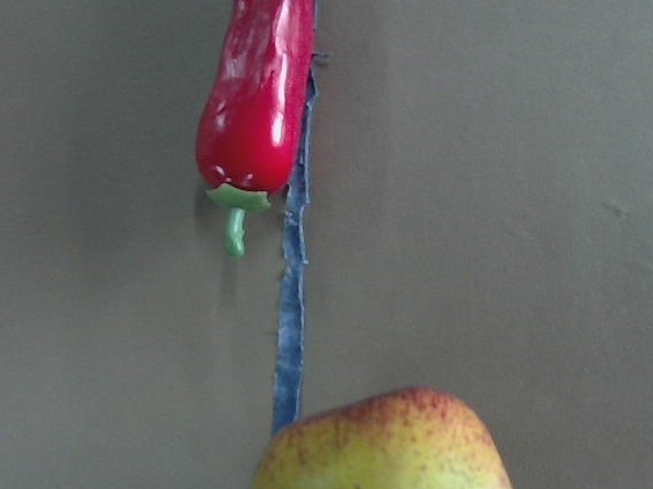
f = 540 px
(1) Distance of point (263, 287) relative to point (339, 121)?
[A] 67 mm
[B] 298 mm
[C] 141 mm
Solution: [A] 67 mm
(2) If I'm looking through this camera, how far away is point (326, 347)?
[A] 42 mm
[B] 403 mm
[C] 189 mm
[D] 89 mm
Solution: [C] 189 mm
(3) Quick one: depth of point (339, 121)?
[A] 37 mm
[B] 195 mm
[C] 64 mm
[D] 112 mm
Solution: [B] 195 mm
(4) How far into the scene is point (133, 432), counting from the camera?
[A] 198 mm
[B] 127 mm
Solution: [A] 198 mm
